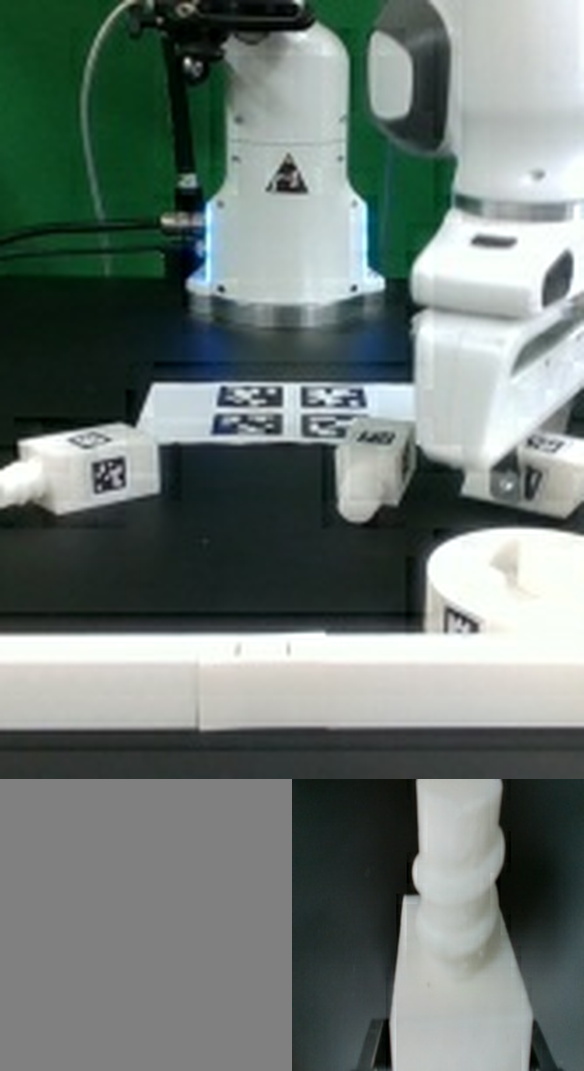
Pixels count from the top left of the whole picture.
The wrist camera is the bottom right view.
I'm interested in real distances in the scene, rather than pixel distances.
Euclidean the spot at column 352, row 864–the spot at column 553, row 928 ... 3.5in.
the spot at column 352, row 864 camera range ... 3.3in.
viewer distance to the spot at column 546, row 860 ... 3.4in.
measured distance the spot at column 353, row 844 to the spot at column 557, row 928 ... 3.5in.
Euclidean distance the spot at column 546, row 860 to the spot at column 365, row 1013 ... 3.5in.
